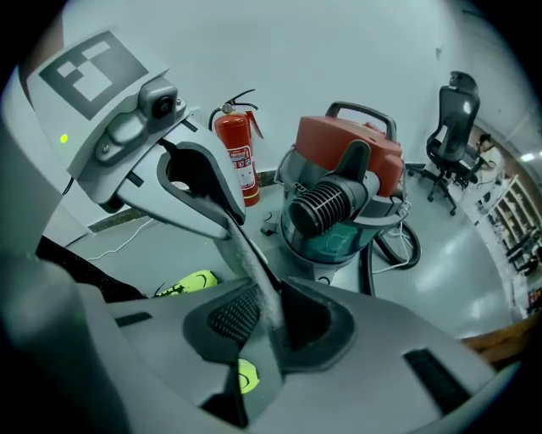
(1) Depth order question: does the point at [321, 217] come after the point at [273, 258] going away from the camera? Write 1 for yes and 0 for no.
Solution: 0
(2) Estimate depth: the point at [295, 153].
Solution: 22.4cm
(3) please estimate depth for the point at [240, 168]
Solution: 48.7cm
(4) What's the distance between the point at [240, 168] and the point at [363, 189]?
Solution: 44.8cm
